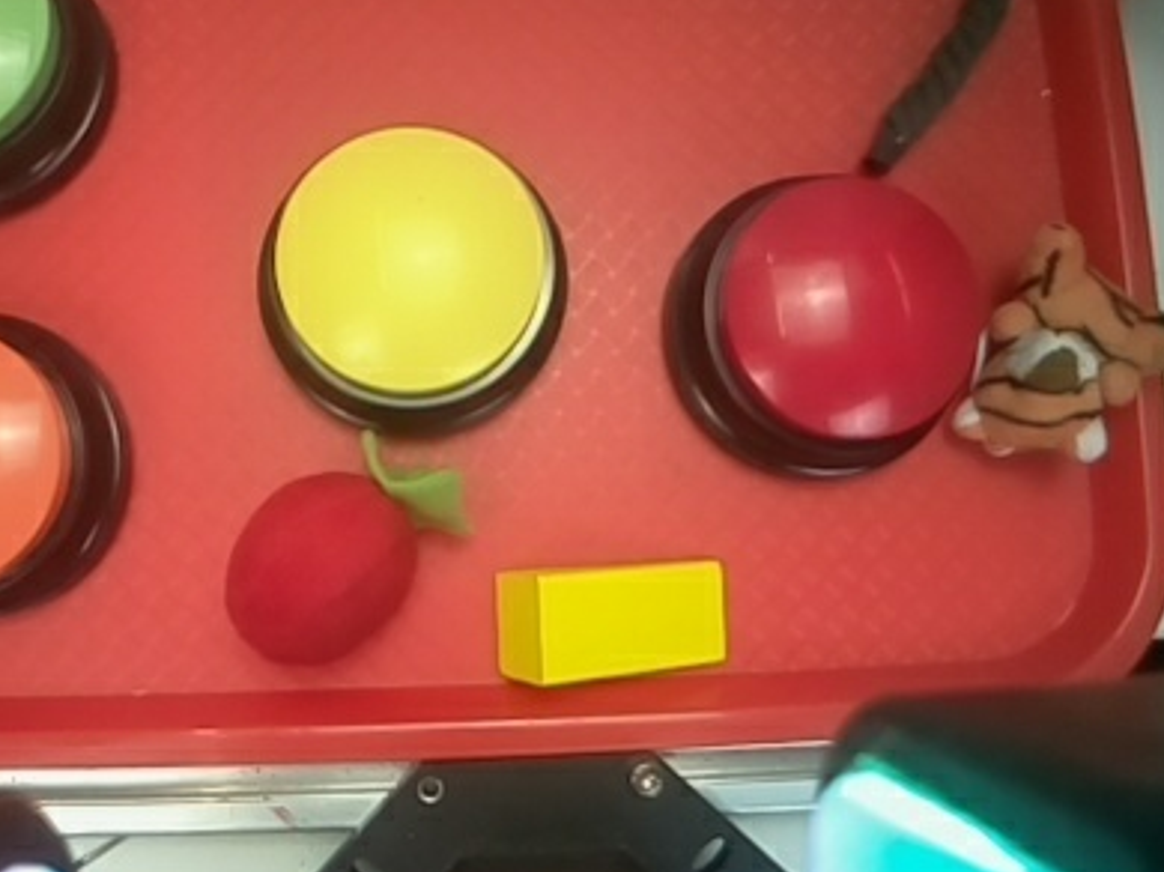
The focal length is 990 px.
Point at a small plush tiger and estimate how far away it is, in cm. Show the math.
Position in the image: (1072, 350)
Opposite edges: (992, 453), (1118, 293)
Apparent size = √((1118 - 992)² + (453 - 293)²) = 204 px
Physical size ≈ 5.5 cm
Depth = focal length × physical size / apparent size = 990 × 5.5 / 204 = 26.7 cm
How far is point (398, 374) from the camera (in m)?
0.256
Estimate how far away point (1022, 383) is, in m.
0.262
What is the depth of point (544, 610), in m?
0.260
